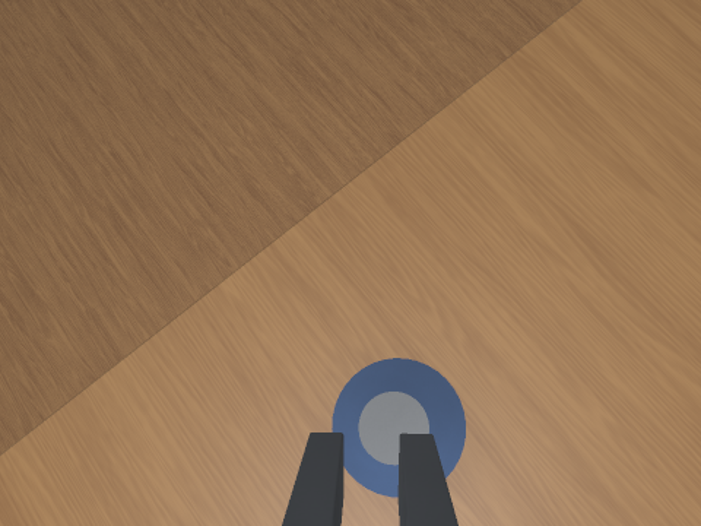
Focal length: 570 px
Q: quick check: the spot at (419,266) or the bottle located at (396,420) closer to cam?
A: The bottle located at (396,420)
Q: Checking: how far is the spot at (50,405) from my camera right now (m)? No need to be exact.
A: 1.05 meters
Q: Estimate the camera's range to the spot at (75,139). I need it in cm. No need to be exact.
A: 119 centimeters
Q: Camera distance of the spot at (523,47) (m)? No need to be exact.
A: 0.45 meters
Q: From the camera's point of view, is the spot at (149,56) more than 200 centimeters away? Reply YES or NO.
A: NO
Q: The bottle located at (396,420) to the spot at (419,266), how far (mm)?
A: 185 millimeters
